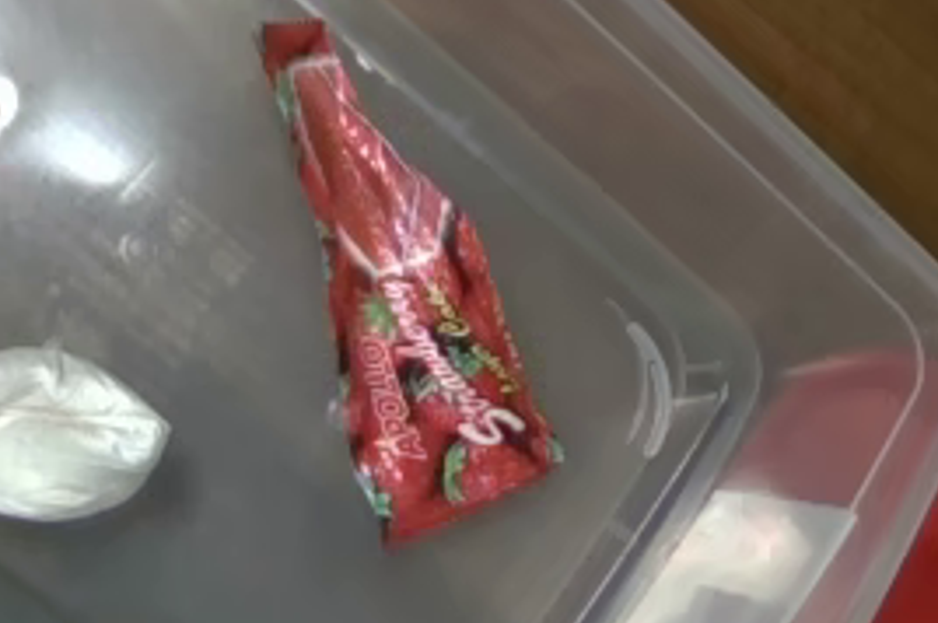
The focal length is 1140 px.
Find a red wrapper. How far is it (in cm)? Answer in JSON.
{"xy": [449, 428], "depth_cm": 29.6}
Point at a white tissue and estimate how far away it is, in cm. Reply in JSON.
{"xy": [36, 432], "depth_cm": 24.7}
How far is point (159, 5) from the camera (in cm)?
30.3
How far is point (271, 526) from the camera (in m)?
0.289
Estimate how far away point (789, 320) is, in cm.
30.5
